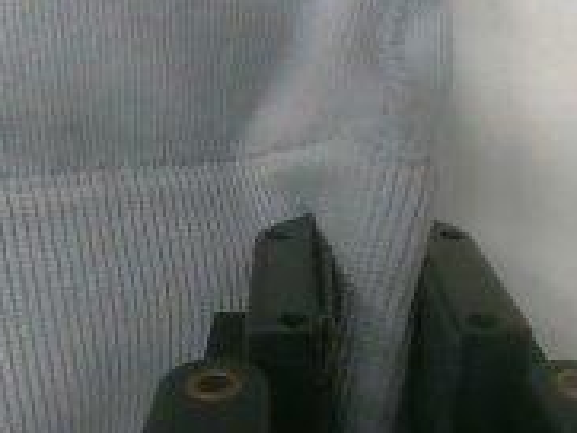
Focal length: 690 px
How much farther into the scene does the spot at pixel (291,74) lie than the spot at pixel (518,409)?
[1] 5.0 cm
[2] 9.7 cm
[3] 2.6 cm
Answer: [1]
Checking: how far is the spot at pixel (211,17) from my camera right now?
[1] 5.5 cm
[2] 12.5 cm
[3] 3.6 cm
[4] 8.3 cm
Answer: [2]
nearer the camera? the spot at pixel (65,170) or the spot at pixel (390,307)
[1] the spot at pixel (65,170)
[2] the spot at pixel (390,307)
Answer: [2]
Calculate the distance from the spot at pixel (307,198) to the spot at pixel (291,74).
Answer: 2.6 cm.
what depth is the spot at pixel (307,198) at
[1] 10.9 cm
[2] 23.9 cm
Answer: [1]
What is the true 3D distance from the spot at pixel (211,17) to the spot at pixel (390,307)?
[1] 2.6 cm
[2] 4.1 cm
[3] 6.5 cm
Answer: [3]
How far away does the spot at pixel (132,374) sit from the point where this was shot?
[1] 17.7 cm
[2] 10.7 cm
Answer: [2]
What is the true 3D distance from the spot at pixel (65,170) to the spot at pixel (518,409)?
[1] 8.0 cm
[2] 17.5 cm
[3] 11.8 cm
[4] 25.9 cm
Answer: [1]
